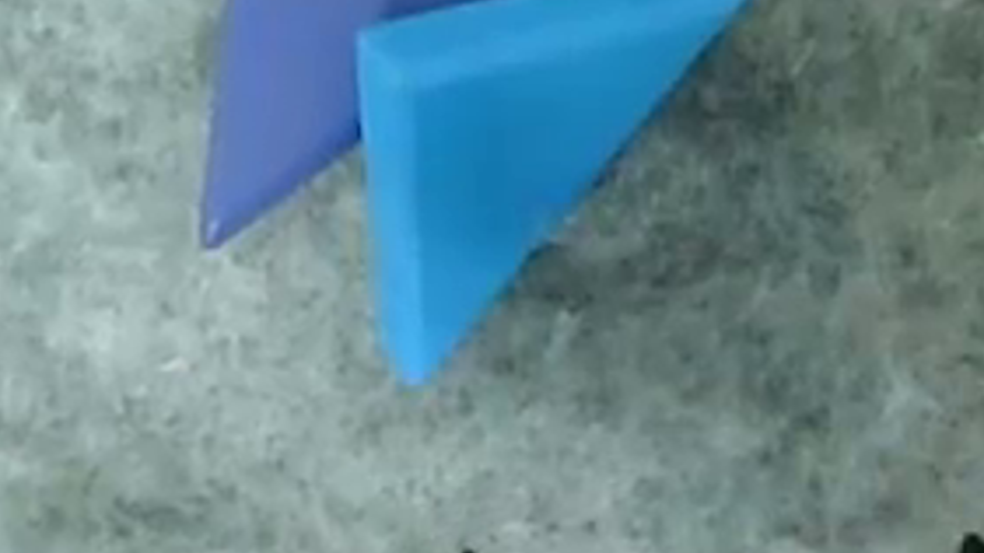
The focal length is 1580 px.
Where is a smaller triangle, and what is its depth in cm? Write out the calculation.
Pixel: (492, 127)
Endpoints: (389, 21), (588, 187)
Apparent size = sqrt((588 - 389)**2 + (187 - 21)**2) = 259 px
Physical size ~ 2.3 cm
Depth = focal length * physical size / apparent size = 1580 * 2.3 / 259 = 14.0 cm
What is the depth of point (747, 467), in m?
0.155
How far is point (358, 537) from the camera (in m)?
0.156
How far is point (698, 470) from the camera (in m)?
0.155
